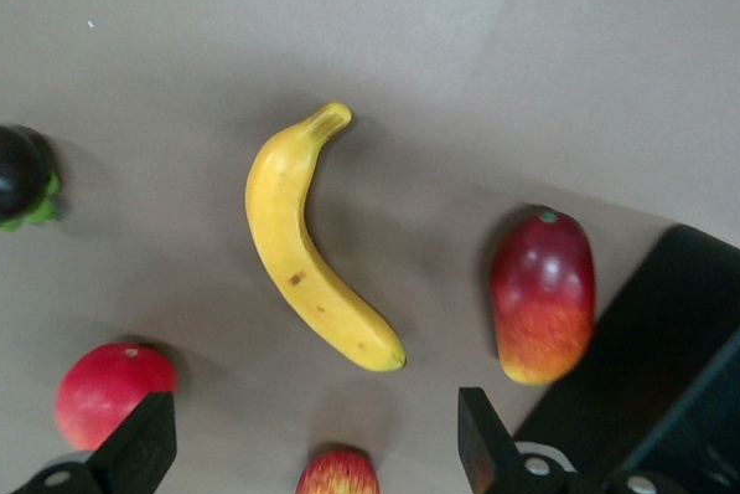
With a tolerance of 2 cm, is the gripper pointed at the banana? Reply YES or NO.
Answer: NO
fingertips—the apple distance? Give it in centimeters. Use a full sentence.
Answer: From the end effector fingertips to the apple it is 23.8 cm.
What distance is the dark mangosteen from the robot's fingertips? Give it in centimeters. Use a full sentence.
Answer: The dark mangosteen lies roughly 24.2 cm from the fingertips.
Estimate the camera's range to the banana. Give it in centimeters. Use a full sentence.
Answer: The banana sits 31.1 cm from the camera.
